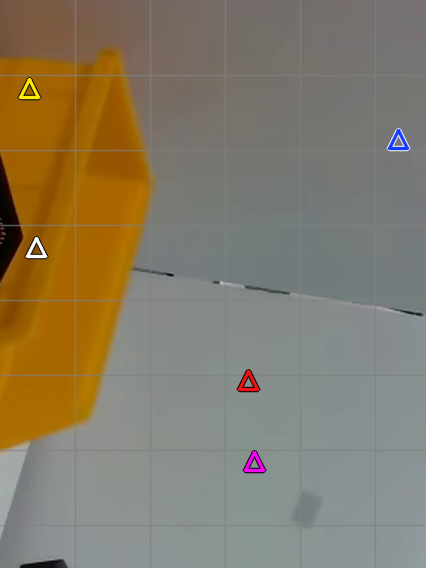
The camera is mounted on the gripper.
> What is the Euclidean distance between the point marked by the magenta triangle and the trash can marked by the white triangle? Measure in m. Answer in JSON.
{"value_m": 0.401}
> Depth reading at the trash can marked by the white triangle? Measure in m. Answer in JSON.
{"value_m": 0.481}
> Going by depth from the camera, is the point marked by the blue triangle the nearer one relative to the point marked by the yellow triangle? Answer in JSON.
{"value": false}
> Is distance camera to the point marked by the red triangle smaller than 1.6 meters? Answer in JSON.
{"value": true}
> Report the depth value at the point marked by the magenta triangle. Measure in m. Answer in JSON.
{"value_m": 0.816}
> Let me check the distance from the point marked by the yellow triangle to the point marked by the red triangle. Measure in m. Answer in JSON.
{"value_m": 0.391}
